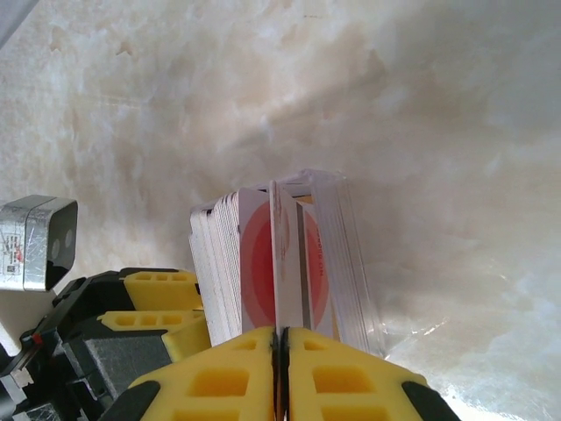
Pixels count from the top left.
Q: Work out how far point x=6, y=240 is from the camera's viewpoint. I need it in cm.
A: 15.6
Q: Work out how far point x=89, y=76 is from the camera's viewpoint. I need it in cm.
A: 35.2
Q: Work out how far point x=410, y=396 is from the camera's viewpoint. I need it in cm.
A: 5.8
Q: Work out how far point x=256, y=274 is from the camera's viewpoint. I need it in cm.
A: 12.5
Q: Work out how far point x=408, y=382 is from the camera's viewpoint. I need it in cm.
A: 6.2
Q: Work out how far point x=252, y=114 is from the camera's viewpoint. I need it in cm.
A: 22.1
